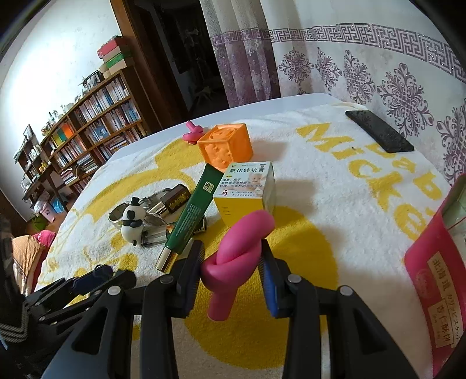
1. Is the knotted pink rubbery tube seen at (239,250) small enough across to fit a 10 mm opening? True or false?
false
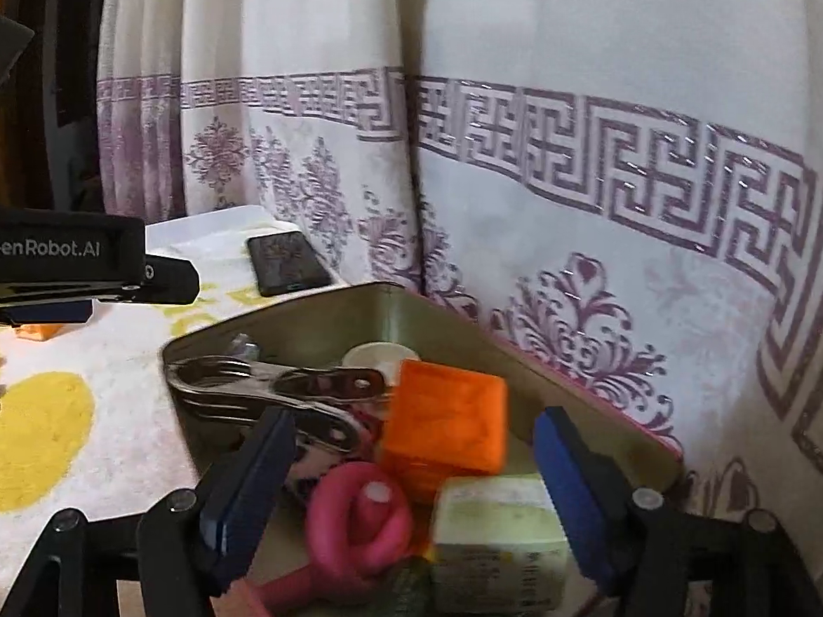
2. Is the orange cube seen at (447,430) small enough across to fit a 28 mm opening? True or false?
false
